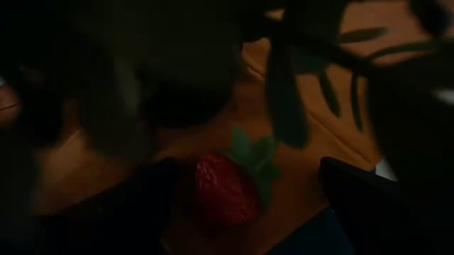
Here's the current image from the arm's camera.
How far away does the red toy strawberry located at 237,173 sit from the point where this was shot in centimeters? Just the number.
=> 9.6
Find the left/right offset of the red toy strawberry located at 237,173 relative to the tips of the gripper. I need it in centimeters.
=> left by 0.6
